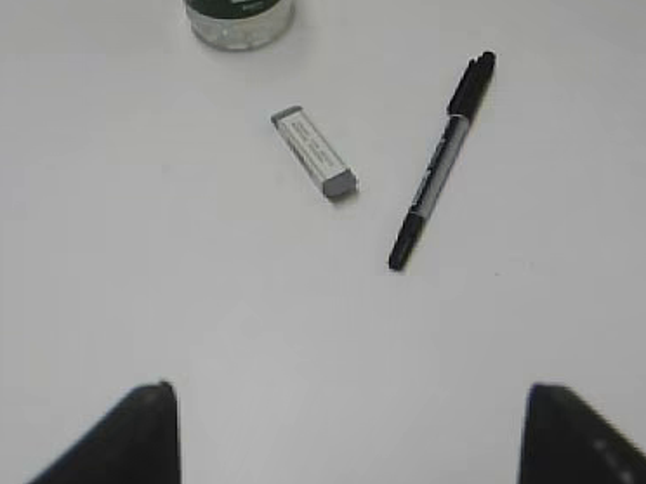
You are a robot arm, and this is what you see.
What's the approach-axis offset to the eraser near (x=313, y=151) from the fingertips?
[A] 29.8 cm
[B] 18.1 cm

A

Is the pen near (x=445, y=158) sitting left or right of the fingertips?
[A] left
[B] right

B

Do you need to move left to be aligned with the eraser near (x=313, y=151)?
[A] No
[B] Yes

B

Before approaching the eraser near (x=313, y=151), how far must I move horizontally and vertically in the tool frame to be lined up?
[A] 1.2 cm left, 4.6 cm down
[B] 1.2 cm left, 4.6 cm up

A

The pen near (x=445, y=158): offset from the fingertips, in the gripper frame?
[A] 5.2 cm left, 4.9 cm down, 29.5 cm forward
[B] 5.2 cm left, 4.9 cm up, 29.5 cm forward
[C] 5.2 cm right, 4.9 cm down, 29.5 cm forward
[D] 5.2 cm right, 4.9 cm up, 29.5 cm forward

C

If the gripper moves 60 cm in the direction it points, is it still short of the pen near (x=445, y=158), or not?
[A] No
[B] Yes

A

